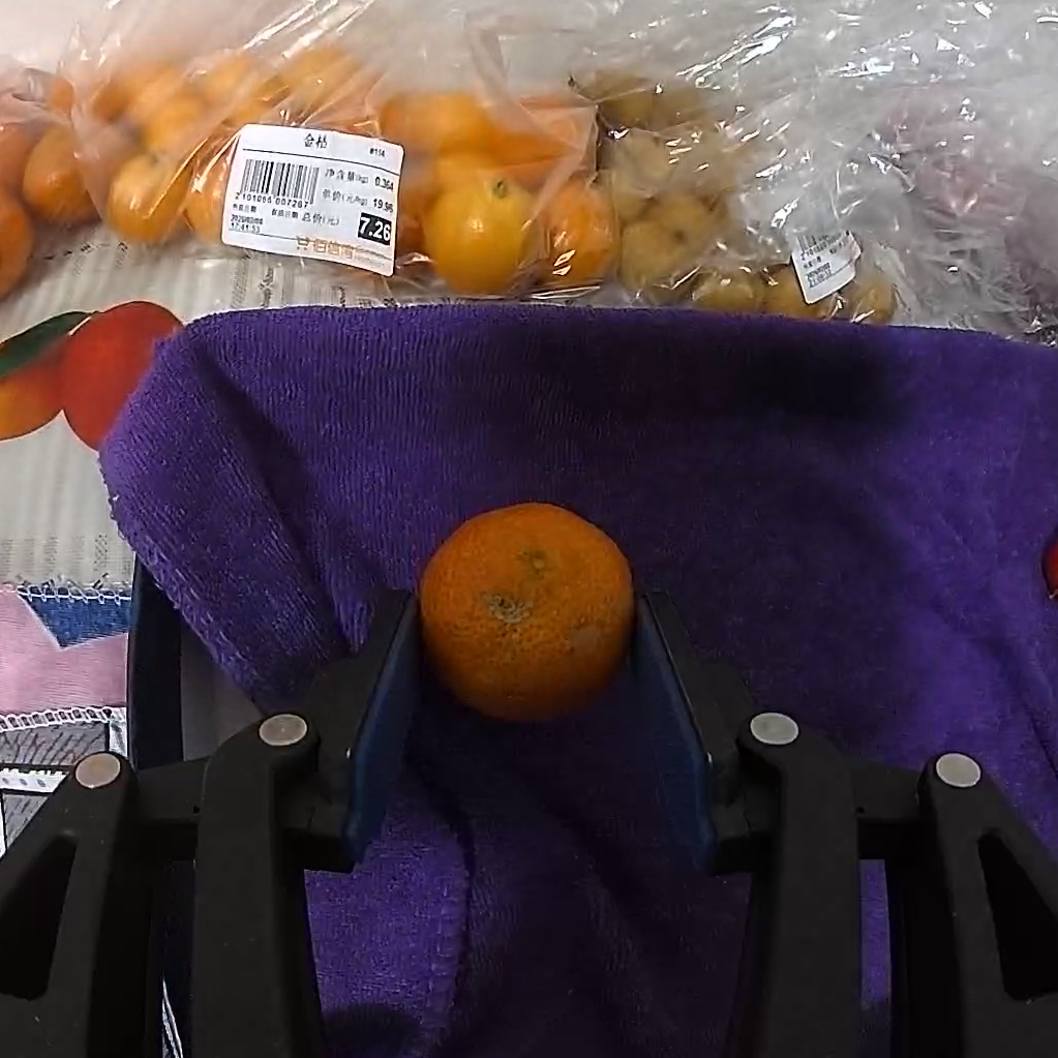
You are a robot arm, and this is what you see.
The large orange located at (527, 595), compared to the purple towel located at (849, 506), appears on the left side in the image.
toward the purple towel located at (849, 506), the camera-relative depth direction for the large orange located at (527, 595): farther
